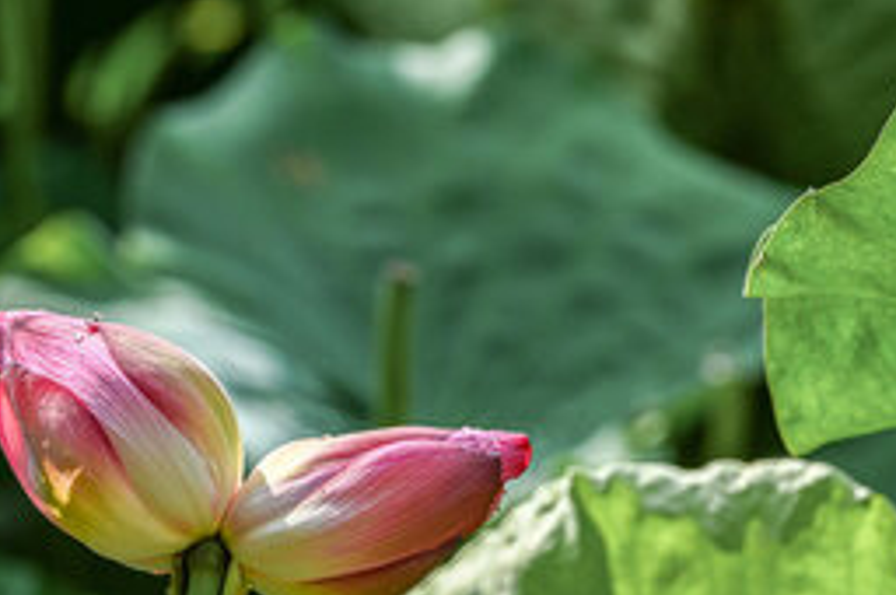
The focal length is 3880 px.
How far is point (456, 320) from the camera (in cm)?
222.3
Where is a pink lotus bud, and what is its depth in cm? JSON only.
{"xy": [358, 519], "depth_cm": 108.7}
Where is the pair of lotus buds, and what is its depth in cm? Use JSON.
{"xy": [194, 488], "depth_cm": 108.8}
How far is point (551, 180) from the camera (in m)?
2.34
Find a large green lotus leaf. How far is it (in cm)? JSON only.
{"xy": [435, 204], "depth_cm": 234.6}
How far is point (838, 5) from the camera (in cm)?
269.9
